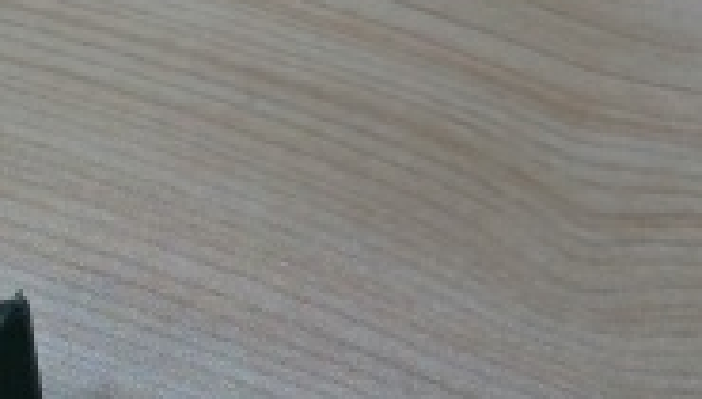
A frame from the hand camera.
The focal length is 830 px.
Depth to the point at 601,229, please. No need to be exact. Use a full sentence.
The camera sees the point at 601,229 at a depth of 110 millimeters.
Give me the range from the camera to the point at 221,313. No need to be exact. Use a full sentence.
In this image, the depth of the point at 221,313 is roughly 105 millimeters.
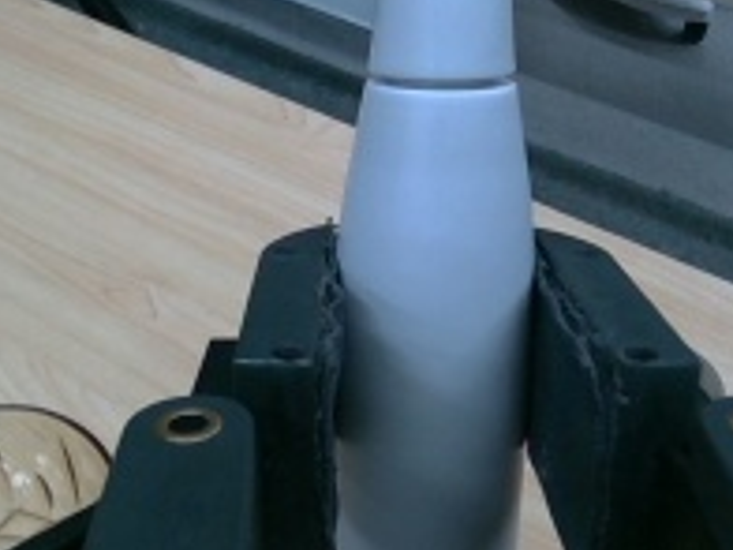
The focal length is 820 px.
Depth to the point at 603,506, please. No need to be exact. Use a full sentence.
The camera sees the point at 603,506 at a depth of 77 millimeters.
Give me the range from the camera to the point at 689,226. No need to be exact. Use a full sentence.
In this image, the depth of the point at 689,226 is roughly 1395 millimeters.
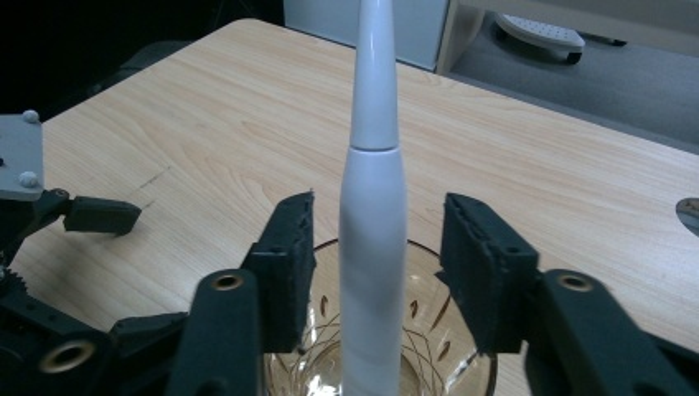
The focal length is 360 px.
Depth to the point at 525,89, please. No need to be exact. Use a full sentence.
The camera sees the point at 525,89 at a depth of 1453 millimeters.
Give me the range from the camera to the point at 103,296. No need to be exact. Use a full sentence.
In this image, the depth of the point at 103,296 is roughly 232 millimeters.
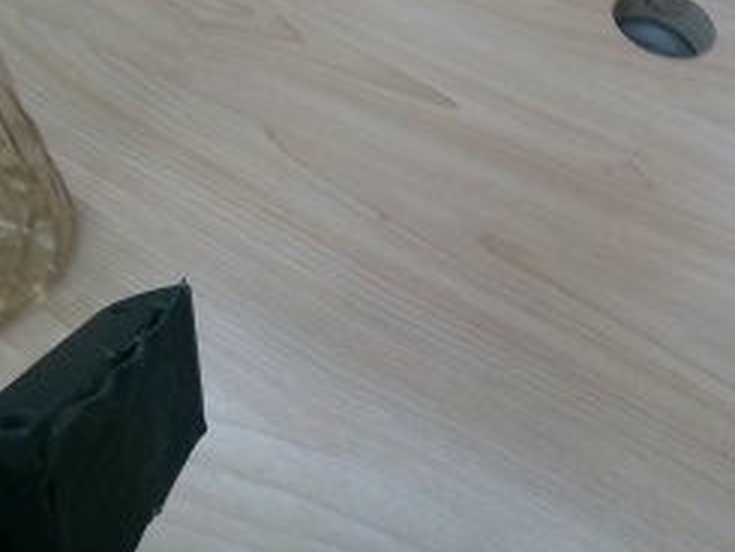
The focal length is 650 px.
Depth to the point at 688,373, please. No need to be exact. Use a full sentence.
The camera sees the point at 688,373 at a depth of 208 millimeters.
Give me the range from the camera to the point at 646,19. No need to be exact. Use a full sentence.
In this image, the depth of the point at 646,19 is roughly 303 millimeters.
